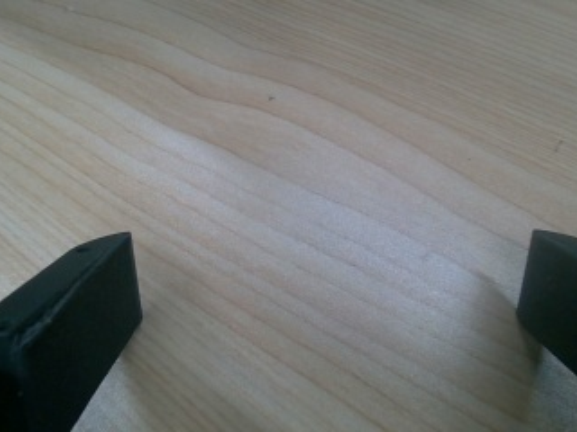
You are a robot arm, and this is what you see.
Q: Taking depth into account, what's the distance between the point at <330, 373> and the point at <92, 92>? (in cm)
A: Around 12 cm, point to point.
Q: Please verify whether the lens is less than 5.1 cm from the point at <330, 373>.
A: No
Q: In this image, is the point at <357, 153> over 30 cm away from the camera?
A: No
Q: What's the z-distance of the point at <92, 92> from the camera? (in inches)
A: Around 6 in.
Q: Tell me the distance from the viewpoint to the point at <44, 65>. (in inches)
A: Depth: 6 in.
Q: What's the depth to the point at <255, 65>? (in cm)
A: Approximately 15 cm.
